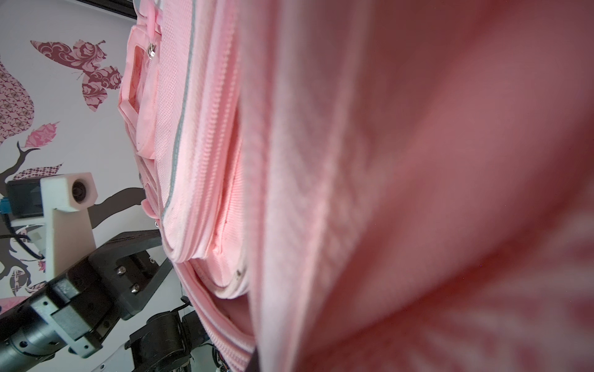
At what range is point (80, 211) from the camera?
0.678 ft

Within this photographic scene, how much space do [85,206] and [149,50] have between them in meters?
0.15

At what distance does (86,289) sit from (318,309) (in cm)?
22.2

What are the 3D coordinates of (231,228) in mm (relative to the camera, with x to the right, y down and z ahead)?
(-31, 22, 107)

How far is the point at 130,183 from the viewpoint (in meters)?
0.63

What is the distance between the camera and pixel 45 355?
0.645ft

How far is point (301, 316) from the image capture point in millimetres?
60

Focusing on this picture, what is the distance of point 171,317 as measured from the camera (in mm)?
404

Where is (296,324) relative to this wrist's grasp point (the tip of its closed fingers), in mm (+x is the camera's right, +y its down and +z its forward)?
(1, -12, -35)

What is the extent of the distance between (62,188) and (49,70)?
0.59m

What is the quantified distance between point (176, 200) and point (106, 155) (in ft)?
2.18

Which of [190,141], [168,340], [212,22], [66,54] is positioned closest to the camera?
[212,22]

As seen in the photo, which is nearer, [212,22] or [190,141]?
[212,22]

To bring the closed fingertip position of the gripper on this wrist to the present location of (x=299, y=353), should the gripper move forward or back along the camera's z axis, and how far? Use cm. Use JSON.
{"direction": "back", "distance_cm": 3.6}

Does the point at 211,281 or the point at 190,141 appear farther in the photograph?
the point at 211,281

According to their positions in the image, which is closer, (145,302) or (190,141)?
(190,141)

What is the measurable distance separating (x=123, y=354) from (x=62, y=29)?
736 millimetres

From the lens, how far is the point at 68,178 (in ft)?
0.60

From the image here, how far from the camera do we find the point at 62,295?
16.5 cm

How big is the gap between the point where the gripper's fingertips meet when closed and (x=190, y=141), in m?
0.08

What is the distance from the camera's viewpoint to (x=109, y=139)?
23.64 inches

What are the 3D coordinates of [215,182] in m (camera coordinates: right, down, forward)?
(-0.036, 0.000, 0.098)

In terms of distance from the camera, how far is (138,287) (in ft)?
0.66

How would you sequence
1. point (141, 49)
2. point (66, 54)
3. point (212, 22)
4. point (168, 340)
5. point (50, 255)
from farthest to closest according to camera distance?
point (66, 54), point (168, 340), point (141, 49), point (50, 255), point (212, 22)

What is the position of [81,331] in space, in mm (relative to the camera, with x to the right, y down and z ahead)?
(-171, 114, 169)

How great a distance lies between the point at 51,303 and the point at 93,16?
2.490 ft

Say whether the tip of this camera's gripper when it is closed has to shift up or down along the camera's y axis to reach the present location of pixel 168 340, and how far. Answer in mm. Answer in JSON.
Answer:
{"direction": "down", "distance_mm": 217}
